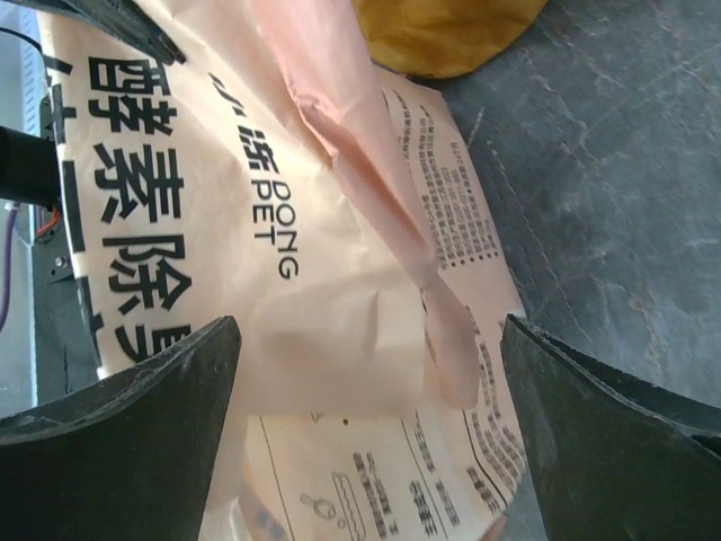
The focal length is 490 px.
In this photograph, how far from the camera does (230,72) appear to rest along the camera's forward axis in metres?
0.140

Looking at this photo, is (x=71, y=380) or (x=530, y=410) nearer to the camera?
(x=530, y=410)

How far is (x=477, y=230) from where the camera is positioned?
8.42 inches

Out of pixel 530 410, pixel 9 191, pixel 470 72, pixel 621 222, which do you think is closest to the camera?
pixel 530 410

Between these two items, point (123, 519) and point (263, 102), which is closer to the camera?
point (123, 519)

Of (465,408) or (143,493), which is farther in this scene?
(465,408)

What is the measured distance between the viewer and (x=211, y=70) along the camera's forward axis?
14.1 centimetres

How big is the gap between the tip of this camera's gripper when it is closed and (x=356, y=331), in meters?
0.011

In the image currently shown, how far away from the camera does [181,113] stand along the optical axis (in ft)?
0.490

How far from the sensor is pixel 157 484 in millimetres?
96

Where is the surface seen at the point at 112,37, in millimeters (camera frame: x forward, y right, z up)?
(143, -72, 68)

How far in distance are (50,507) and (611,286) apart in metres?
0.231

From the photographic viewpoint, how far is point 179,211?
147mm

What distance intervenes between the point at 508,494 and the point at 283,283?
11.5 cm

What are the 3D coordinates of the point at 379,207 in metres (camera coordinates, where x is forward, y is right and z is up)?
(0.129, 0.005, 0.017)

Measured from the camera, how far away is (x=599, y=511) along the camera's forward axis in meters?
0.085

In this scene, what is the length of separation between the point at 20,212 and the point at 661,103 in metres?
0.588

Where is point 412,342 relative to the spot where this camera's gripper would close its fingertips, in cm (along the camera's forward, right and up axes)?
(1.1, 1.5, -0.6)

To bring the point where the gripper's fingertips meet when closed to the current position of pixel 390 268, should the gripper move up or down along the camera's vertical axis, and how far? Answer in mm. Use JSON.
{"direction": "up", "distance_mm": 19}

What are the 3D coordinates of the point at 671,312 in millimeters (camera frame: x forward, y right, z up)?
(214, 141, -19)

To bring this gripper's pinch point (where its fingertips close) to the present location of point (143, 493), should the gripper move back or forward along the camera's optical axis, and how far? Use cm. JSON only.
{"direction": "back", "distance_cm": 5.9}

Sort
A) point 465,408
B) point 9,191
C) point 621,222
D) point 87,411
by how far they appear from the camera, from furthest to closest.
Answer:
point 9,191 > point 621,222 > point 465,408 > point 87,411

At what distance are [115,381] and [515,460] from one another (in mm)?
153

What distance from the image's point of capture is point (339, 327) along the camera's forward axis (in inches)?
6.24

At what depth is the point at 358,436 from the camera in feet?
0.554

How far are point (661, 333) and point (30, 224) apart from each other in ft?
1.842

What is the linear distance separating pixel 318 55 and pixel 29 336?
1.688 feet
